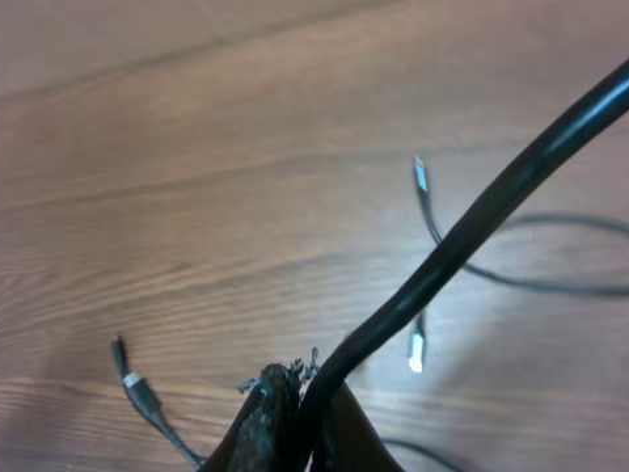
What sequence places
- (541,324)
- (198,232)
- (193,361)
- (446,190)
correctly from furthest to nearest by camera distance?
(198,232), (193,361), (446,190), (541,324)

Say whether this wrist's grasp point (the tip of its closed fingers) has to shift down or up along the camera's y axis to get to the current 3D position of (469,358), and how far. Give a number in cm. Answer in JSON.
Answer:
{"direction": "down", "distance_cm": 6.4}

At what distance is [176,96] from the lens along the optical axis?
0.495 meters

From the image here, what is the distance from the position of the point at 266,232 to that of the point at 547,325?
0.841 ft

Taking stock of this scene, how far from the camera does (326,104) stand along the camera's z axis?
16.94 inches

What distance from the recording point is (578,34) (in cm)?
36.7

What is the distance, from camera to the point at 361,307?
37.7cm

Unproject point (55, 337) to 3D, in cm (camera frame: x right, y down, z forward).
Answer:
(-29.2, 11.5, 47.7)

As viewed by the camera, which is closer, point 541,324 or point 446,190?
point 541,324

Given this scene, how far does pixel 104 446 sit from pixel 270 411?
453mm

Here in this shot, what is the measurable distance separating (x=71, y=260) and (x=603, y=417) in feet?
1.763

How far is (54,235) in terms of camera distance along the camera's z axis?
0.510 meters

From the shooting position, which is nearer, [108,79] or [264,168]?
[264,168]

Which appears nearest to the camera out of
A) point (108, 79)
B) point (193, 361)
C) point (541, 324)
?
point (541, 324)

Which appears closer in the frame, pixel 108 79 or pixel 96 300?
pixel 96 300

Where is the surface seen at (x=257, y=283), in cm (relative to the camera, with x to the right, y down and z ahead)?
(-5.5, 4.6, 41.3)

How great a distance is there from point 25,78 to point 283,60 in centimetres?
36.2

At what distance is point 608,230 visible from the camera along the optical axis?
32.9 centimetres

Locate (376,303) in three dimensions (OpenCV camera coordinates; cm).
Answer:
(5.5, 5.9, 37.4)

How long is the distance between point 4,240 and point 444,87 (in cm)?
55.4

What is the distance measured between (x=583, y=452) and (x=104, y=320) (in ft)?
1.496

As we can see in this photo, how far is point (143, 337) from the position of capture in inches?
17.36

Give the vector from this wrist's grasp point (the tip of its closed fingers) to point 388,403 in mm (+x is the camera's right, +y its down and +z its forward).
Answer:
(62, 105, 259)

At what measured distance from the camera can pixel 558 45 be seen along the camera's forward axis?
0.370 meters

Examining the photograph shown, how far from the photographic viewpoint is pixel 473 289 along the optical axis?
13.82 inches

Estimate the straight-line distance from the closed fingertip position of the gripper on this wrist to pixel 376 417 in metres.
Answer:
0.289

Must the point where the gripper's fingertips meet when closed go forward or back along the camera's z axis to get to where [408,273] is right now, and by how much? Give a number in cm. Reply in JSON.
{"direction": "forward", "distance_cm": 27.6}
